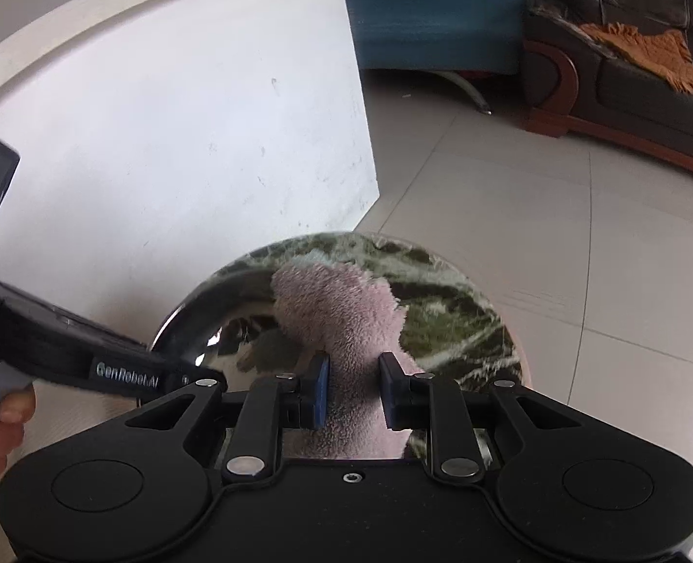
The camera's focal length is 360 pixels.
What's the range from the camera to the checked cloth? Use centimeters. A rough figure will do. Can't see any checked cloth
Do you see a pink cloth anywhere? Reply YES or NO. YES
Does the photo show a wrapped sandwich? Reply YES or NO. NO
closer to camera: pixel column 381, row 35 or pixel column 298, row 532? Pixel column 298, row 532
